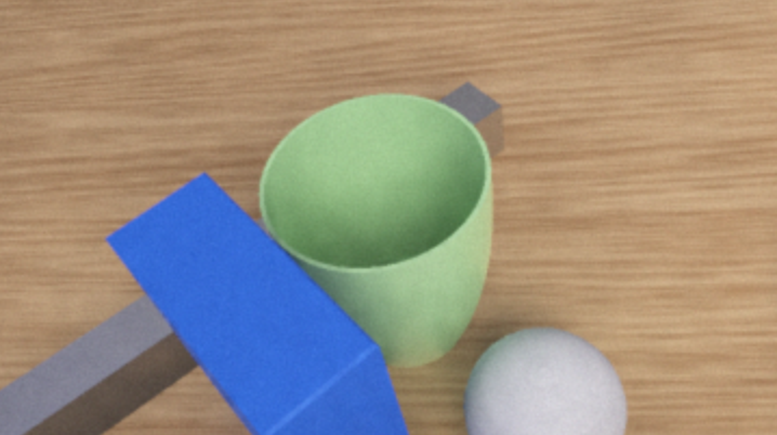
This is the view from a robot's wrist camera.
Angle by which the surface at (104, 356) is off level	0°
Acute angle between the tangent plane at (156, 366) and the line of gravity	0°
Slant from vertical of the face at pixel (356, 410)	0°
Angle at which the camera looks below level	51°
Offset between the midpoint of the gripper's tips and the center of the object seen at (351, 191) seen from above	9.8cm
